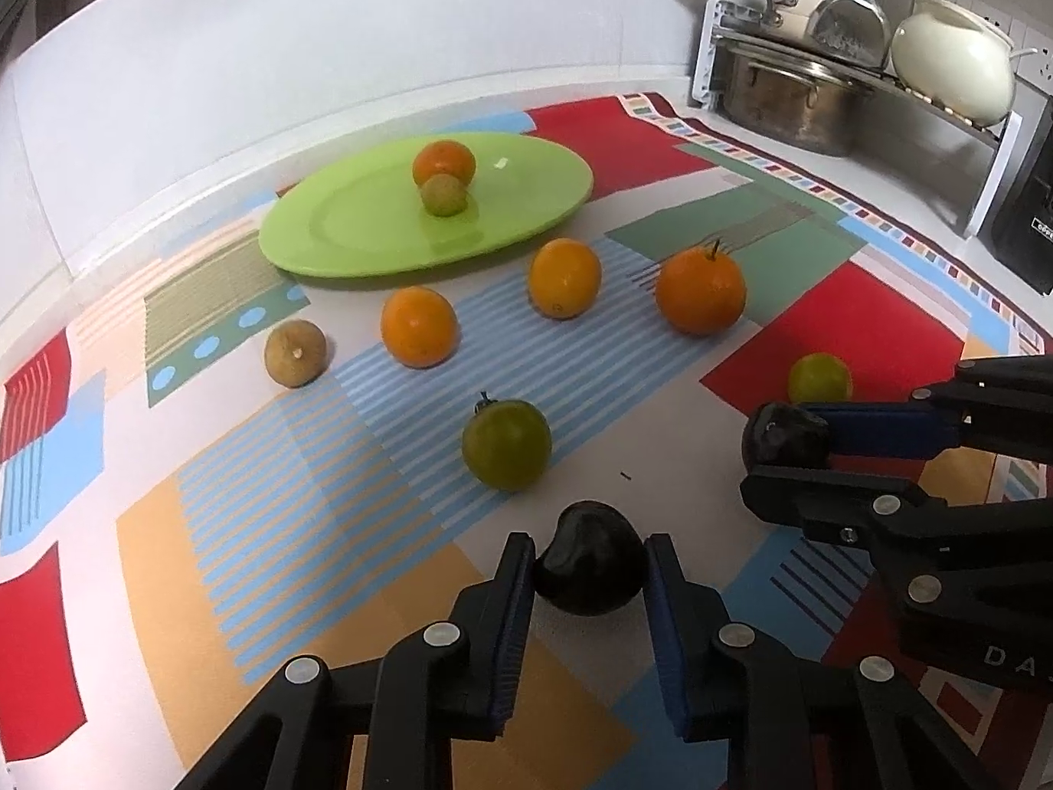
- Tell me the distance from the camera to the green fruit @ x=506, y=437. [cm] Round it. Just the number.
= 14
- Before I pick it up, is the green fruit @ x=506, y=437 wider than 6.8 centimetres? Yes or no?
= No
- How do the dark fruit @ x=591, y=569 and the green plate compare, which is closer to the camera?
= dark fruit
